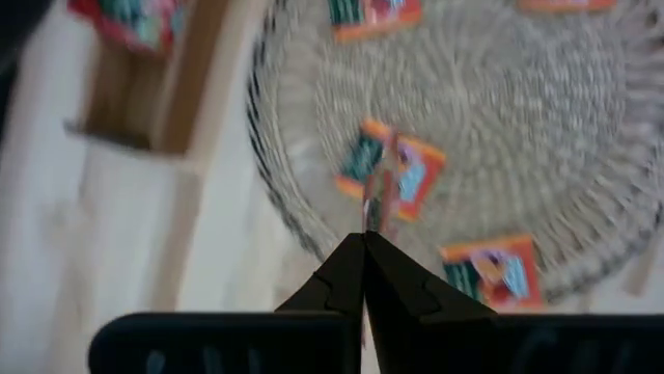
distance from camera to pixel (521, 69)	28 cm
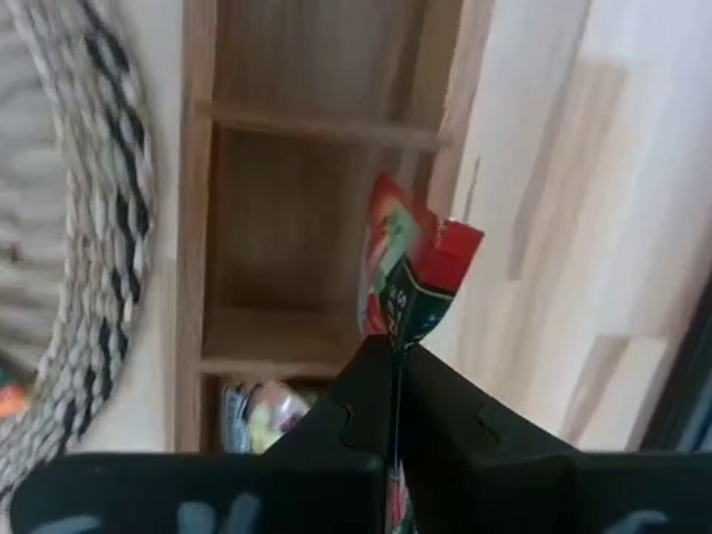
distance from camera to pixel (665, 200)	21 cm
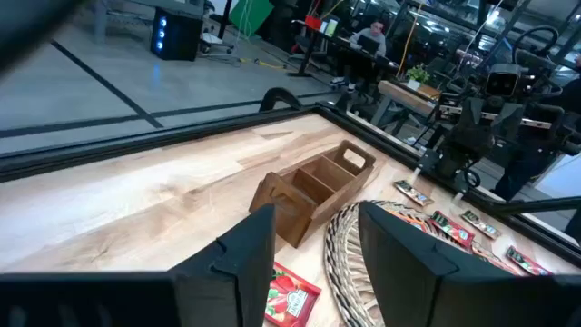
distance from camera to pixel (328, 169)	47 cm
